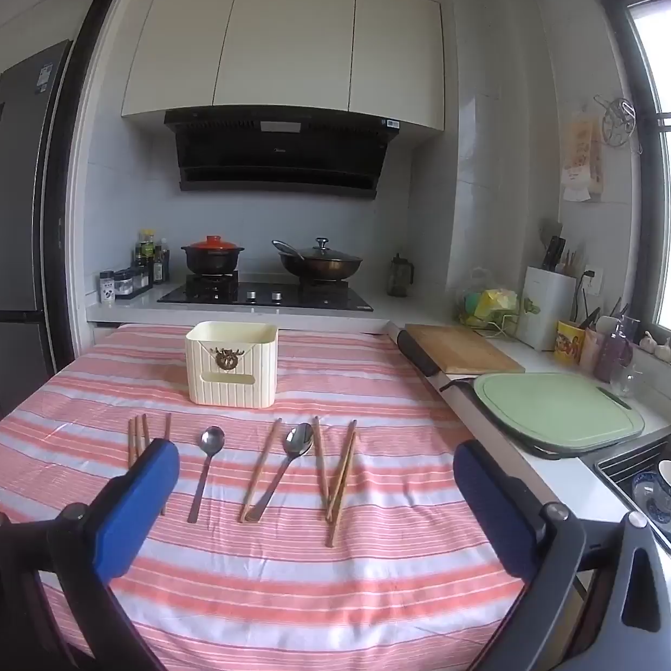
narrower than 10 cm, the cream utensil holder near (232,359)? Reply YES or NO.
NO.
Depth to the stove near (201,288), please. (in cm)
120.2
